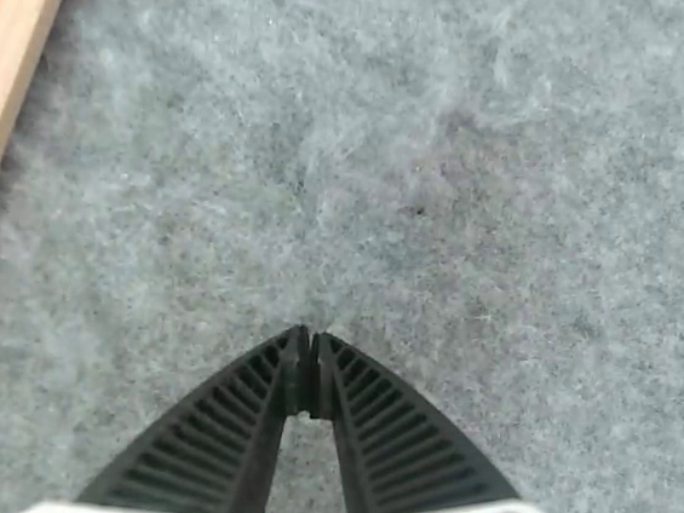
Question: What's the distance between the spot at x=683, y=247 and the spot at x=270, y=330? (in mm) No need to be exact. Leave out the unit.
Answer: 136

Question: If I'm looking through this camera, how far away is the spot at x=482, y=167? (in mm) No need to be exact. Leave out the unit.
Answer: 161

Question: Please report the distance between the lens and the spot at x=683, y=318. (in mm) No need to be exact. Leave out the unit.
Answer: 173

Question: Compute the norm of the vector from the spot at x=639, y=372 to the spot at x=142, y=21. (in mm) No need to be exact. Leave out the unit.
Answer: 174

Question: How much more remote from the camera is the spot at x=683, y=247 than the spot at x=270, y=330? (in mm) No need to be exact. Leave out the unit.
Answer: 36

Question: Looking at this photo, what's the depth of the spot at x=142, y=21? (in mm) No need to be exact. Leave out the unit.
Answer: 141

